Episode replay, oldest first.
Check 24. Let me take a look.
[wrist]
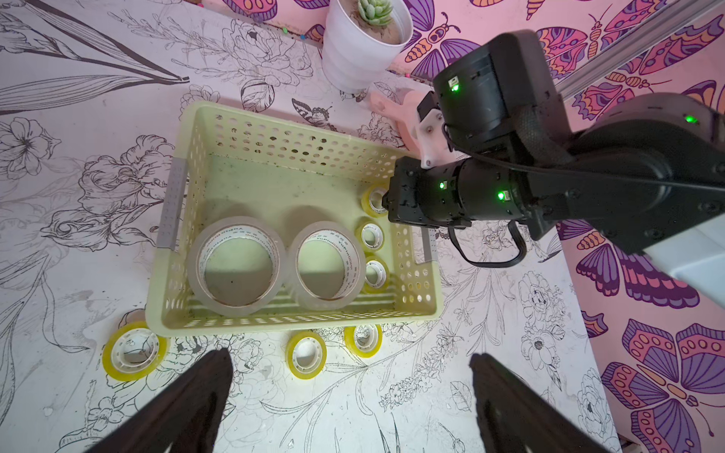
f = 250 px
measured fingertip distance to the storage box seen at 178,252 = 8.3 inches
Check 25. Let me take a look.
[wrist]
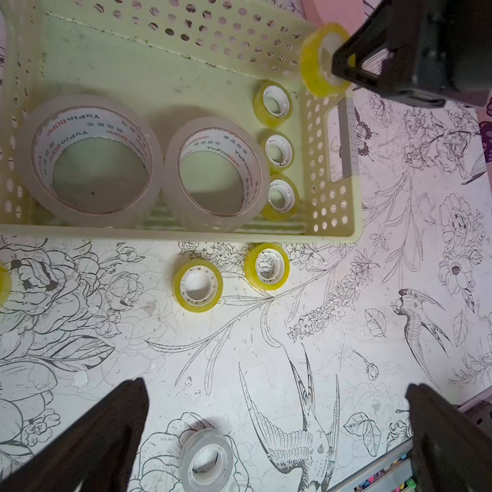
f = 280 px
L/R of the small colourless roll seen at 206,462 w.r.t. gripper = left
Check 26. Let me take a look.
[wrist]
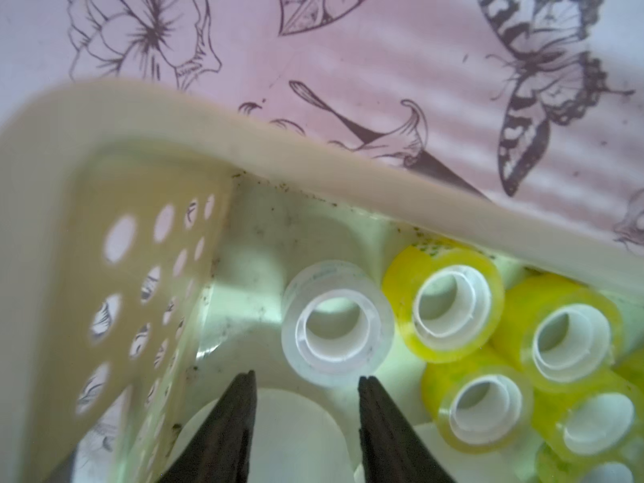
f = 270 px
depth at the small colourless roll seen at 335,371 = 5.1 inches
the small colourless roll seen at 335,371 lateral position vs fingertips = right: 0.5 inches
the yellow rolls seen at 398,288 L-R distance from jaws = right: 1.5 inches
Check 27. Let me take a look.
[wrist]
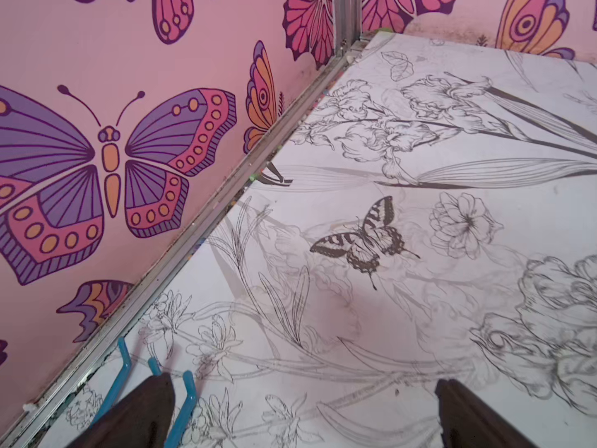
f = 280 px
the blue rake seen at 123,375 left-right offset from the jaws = left: 5.7 inches
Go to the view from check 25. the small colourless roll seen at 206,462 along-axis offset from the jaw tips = 3.2 inches
